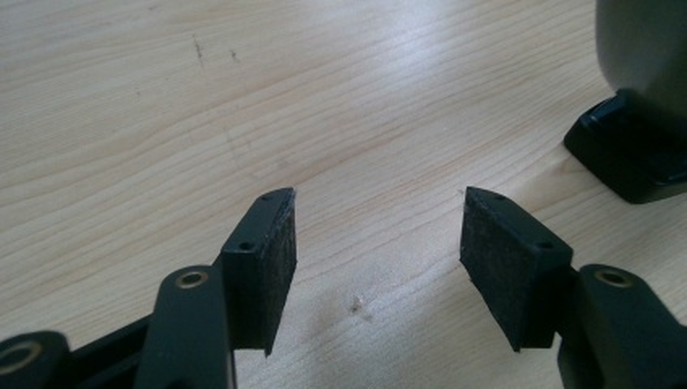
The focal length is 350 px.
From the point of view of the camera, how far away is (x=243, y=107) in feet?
0.668

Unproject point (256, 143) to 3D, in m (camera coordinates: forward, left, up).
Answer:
(0.188, 0.047, 0.027)

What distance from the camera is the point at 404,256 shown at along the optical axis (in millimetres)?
149

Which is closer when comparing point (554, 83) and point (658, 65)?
point (658, 65)

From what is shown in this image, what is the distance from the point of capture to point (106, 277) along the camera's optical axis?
15.2cm

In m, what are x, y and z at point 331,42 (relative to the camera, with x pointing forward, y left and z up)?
(0.231, 0.009, 0.100)

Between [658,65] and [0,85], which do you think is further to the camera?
[0,85]

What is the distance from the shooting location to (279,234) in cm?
8.7

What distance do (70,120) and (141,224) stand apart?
98mm

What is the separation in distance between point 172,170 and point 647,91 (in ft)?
0.651

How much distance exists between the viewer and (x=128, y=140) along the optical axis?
0.641 ft

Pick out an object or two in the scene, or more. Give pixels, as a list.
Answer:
- stapler (640, 122)

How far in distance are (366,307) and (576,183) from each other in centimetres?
11.2

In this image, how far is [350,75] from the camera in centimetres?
21.2

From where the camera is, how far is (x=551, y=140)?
176 millimetres

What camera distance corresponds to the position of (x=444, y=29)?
0.230 meters

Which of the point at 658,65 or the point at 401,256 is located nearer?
the point at 658,65

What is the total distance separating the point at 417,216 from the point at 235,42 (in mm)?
175
